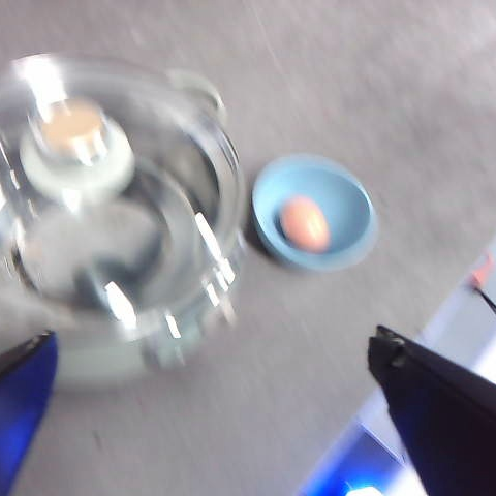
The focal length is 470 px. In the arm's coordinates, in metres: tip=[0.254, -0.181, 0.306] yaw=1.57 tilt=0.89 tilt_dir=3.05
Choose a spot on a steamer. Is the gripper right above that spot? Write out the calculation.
Steamer: pixel (73, 238)
Where the gripper would land: (180, 462)
Error right in the image ≈ -0.107 m
Error up in the image ≈ 0.189 m
Image right, in the arm's axes = (cos(yaw), sin(yaw)) = (cos(1.57), sin(1.57)) = (0.001, 1.000)
Image up, in the arm's axes = (-sin(yaw), cos(yaw)) = (-1.000, 0.001)
Move = error right · image right + error up · image up = -0.107 · (0.001, 1.000) + 0.189 · (-1.000, 0.001) = (-0.189, -0.107) m
Goal = tip + move = (0.254, -0.181) + (-0.189, -0.107) = (0.065, -0.288) m
Distance to move = √((-0.189)² + (-0.107)²) = 0.217 m
Lined up (within 0.02 m)? 0.217 ≥ 0.02, so no
